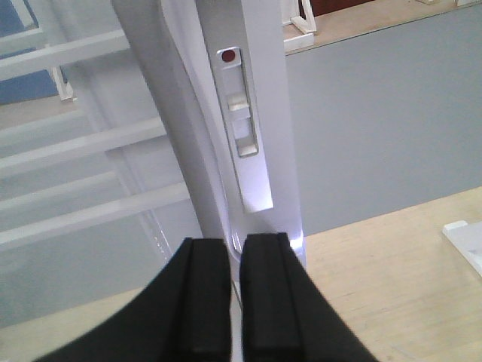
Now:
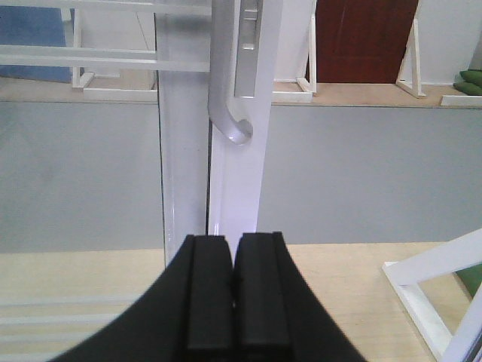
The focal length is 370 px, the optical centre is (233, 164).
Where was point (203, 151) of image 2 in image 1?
hidden
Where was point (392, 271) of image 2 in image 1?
[455, 236]
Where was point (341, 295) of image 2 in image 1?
[405, 277]
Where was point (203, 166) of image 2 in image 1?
hidden
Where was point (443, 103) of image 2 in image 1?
[459, 3]
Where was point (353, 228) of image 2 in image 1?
[398, 190]
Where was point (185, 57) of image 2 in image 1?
[157, 190]
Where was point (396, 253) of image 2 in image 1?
[454, 209]
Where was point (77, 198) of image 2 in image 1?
hidden
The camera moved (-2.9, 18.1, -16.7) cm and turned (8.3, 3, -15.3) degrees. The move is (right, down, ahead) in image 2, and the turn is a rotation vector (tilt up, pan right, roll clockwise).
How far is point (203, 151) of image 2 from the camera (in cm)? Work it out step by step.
Match in image 1: hidden, so can't triangulate
Estimated depth ~ 53.5 cm
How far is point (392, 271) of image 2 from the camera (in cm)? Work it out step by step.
Match in image 1: (455, 236)
Lens distortion: small
Without the rotation = (455, 236) rotated by (-8.3, -3, 15.3) degrees = (406, 346)
Shift in y = 346 - 271 = 75 px
Pixels from centre = 346 - 164 = 182 px
Depth = (focal length * move down - pixels from centre * move ahead) / shift = (370 * 18.1 - 182 * (-16.7)) / 75 = (6697 - (-3039.4)) / 75 = 9736.4 / 75 = 129.8 cm
